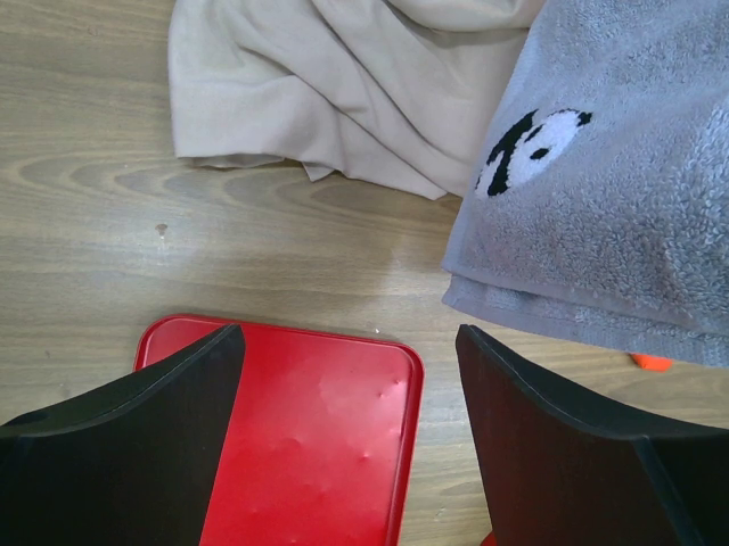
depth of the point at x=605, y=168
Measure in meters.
From where the picture was taken, the point at x=605, y=168 is about 0.125 m away.
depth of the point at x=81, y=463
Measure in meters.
From where the picture was taken, the point at x=81, y=463 is about 0.066 m away.
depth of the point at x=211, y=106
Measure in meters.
From where the picture was taken, the point at x=211, y=106 is about 0.253 m away.
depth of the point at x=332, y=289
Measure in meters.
From where the picture was taken, the point at x=332, y=289 is about 0.305 m away.
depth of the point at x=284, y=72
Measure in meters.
From where the picture was taken, the point at x=284, y=72 is about 0.270 m away.
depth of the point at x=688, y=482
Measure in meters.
From where the picture was taken, the point at x=688, y=482 is about 0.048 m away.
